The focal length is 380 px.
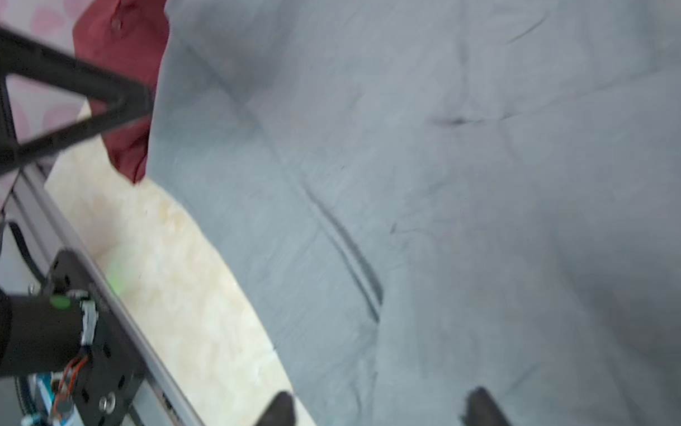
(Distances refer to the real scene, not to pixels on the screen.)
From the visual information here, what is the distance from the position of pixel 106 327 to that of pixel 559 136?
14.93 inches

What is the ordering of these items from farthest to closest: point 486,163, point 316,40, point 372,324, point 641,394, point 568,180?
point 316,40 → point 372,324 → point 486,163 → point 568,180 → point 641,394

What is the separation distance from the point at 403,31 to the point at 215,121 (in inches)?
6.72

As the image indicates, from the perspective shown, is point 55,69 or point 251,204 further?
point 251,204

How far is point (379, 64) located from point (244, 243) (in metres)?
0.158

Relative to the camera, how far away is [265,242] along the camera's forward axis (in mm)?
281

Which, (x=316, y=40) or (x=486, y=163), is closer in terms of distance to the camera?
(x=486, y=163)

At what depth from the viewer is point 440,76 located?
0.224 m

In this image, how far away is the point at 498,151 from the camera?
19.4cm

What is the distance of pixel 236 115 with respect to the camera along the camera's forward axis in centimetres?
32.4

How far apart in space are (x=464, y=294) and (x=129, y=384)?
0.907 feet

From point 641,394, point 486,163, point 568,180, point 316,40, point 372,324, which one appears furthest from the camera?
point 316,40

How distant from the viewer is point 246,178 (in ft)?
1.008

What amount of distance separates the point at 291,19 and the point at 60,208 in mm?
367

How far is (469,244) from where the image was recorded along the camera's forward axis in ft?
0.635

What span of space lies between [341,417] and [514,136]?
17.5 cm

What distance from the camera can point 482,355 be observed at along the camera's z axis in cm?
17.4

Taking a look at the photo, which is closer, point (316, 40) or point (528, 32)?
point (528, 32)

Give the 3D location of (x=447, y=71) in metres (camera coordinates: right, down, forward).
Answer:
(0.066, -0.081, 0.222)

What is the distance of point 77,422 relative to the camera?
14.15 inches

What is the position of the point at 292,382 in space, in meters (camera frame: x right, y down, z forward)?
(-0.028, 0.098, 0.242)

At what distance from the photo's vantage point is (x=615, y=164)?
0.532ft

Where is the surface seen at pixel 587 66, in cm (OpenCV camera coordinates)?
(12.6, -6.9, 17.7)
